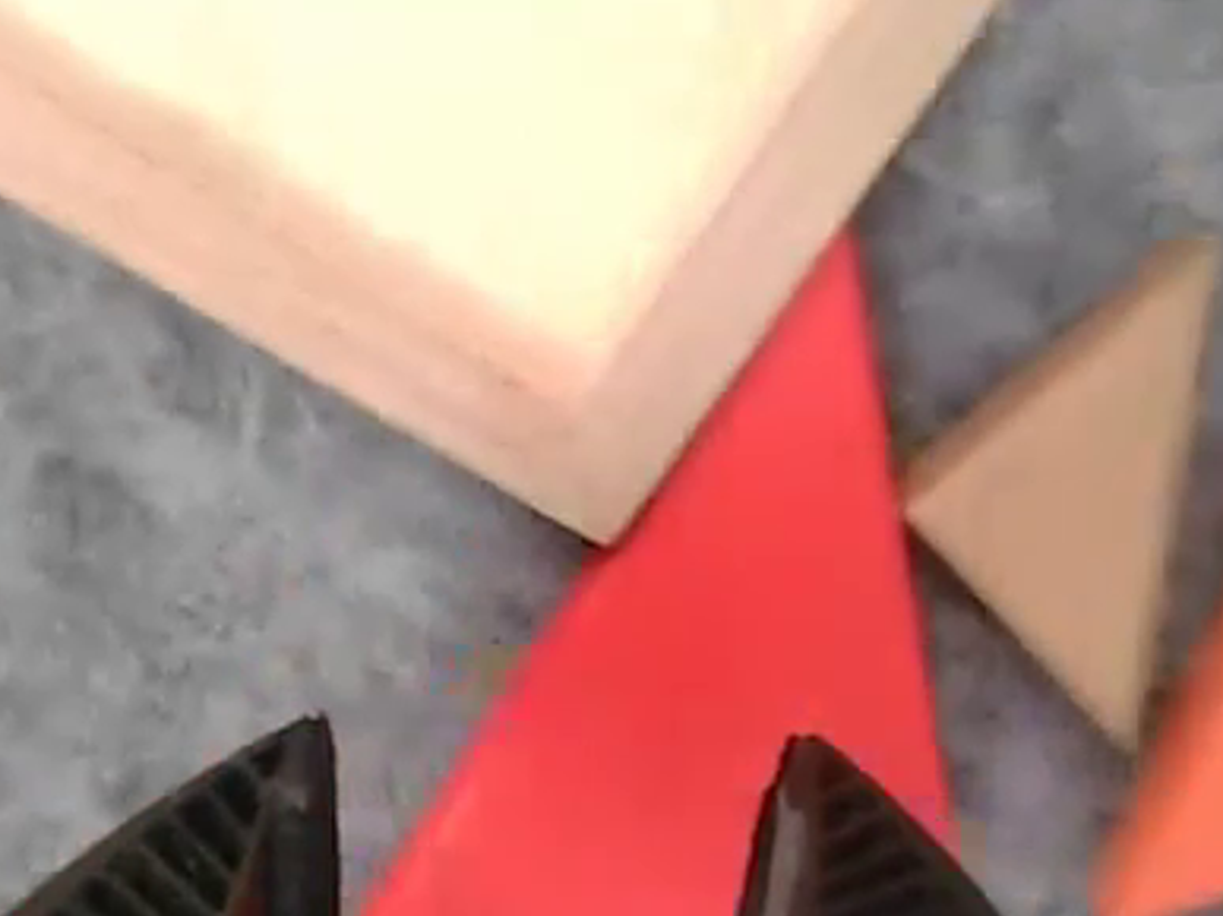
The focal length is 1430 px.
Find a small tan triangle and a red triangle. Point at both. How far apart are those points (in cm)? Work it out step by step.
Small tan triangle: pixel (1063, 484), depth ≈ 13.7 cm
Red triangle: pixel (681, 699), depth ≈ 14.5 cm
Offset in the image plane ≈ 4.1 cm
Depth offset = 14.5 − 13.7 = 0.8 cm
Total distance = √(offset in the image plane² + depth offset²) = √(4.1² + 0.8²) = 4.2 cm
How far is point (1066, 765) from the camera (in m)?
0.154
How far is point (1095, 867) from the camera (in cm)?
15.8
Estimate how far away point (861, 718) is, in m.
0.146
